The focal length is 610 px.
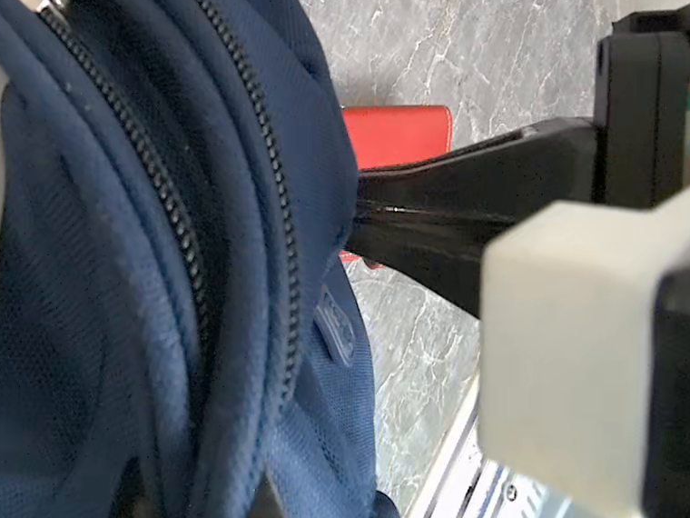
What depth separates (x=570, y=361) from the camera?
76mm

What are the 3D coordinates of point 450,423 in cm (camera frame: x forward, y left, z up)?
(45.2, -6.2, -9.7)

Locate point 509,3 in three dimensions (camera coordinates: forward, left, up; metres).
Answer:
(0.492, -0.122, 0.187)

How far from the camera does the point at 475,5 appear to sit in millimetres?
456

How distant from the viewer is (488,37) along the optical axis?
1.543 feet

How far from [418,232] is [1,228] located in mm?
100

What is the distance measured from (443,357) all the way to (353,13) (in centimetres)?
21.9

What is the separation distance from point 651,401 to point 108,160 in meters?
0.06

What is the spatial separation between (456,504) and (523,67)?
302mm

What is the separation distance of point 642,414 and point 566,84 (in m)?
0.54

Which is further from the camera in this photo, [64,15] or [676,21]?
[676,21]

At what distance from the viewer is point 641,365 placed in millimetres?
73

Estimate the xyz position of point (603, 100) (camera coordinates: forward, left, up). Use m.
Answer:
(0.143, -0.052, 0.033)

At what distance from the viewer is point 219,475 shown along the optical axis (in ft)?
0.24

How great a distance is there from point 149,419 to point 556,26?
553 mm

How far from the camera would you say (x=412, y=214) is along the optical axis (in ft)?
0.53

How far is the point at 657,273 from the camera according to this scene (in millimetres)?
73

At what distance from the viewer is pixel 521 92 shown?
509 millimetres

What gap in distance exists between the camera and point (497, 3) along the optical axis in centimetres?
48.0
